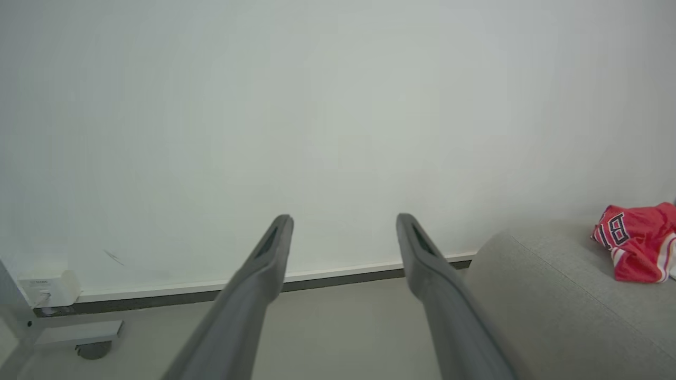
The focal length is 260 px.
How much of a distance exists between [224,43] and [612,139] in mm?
1236

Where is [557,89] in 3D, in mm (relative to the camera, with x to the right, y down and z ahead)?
(622, -322, 708)

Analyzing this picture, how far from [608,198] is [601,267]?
2.733 ft

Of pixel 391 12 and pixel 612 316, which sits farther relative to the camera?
pixel 391 12

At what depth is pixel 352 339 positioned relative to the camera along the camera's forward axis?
0.675 meters

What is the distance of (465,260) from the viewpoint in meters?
0.916

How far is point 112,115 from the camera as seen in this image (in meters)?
0.482

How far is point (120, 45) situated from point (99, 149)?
207 mm

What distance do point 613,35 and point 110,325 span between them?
149.7 centimetres

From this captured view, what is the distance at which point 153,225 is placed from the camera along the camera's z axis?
23.49 inches

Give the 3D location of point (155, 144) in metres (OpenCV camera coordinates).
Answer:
(-0.383, -0.120, 0.524)

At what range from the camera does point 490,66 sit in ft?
2.063

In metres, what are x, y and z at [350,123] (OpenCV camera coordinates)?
(0.027, -0.186, 0.608)

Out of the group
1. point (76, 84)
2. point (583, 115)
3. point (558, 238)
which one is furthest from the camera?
point (583, 115)

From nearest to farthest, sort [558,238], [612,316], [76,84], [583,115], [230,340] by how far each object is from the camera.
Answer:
[230,340]
[612,316]
[76,84]
[558,238]
[583,115]

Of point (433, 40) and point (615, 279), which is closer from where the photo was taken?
point (615, 279)

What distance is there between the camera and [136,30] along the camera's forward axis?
436mm

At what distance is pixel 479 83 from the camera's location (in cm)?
64.1

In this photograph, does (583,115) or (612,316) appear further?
(583,115)

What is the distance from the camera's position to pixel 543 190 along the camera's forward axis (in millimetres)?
878

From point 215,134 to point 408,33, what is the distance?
1.546 feet

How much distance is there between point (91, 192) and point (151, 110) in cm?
23.1

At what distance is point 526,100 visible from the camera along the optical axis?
69.7cm
